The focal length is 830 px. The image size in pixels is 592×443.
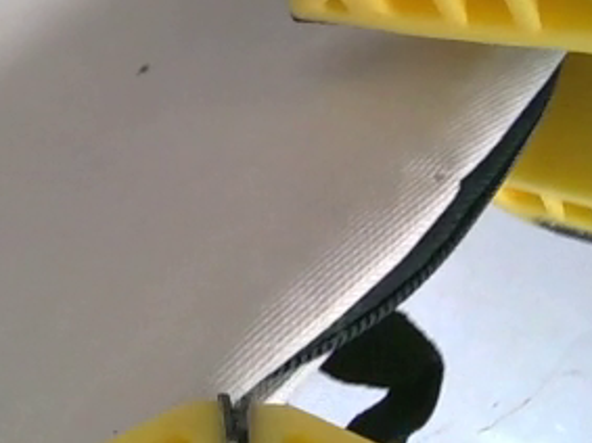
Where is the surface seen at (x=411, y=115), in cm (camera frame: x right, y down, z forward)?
(1.8, -1.6, 12.9)

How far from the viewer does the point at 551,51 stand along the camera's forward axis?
12.6 cm

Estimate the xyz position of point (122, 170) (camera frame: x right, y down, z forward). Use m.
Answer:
(-0.034, -0.010, 0.161)

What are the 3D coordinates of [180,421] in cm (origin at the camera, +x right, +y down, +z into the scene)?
(-1.2, 2.1, 8.7)

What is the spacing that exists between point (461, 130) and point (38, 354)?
0.090m

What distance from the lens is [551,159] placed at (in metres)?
0.164

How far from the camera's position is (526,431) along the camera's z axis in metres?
0.269

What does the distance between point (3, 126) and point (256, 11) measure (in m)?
0.062

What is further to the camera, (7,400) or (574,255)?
(574,255)

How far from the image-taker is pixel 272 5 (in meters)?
0.186

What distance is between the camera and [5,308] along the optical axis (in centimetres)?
15.9

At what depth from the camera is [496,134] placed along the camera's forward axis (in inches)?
4.90

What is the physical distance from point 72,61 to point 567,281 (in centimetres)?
18.0

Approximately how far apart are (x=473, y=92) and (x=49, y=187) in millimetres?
85

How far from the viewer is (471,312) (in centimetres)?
25.4

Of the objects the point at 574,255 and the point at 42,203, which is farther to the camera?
the point at 574,255

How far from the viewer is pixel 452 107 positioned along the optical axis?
0.126 meters

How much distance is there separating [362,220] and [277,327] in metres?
0.020

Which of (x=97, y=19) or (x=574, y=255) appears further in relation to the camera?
(x=574, y=255)

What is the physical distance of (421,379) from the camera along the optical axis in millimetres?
245
